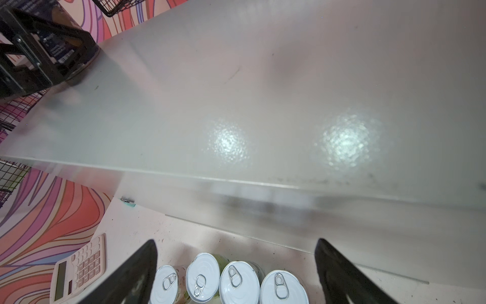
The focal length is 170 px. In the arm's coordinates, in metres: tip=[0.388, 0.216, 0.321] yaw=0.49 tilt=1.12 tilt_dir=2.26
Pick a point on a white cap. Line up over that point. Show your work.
White cap: pixel (238, 281)
Spot straight below the gripper: (291, 269)
Offset right in the image: about -0.086 m
Offset up in the image: about -0.015 m
Image right, in the arm's axes = (cos(yaw), sin(yaw)) = (cos(0.49), sin(0.49)) = (0.882, 0.471)
Image up, in the arm's axes = (-sin(yaw), cos(yaw)) = (-0.471, 0.882)
Move = offset right * image right + offset up * image up = -0.086 * (0.882, 0.471) + (-0.015) * (-0.471, 0.882) = (-0.069, -0.054) m
Goal = tip + move = (0.388, 0.216) + (-0.069, -0.054) = (0.319, 0.162) m
Length of the move = sqrt((-0.069)^2 + (-0.054)^2) = 0.088 m
Lined up before the move (within 0.02 m)? 0.088 >= 0.02, so no
